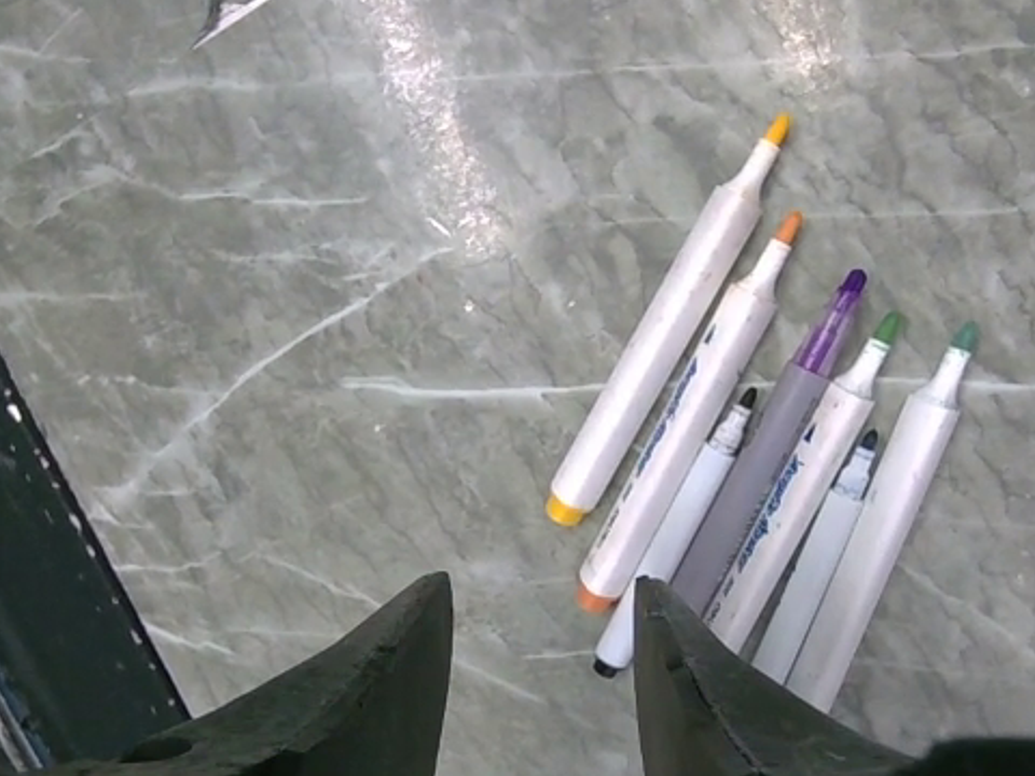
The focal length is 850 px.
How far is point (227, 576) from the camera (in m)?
0.26
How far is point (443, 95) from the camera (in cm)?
21.2
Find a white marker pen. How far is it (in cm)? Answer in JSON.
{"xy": [732, 214], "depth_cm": 19.8}
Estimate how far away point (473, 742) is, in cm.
25.8
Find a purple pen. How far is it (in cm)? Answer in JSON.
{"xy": [721, 533], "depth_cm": 21.7}
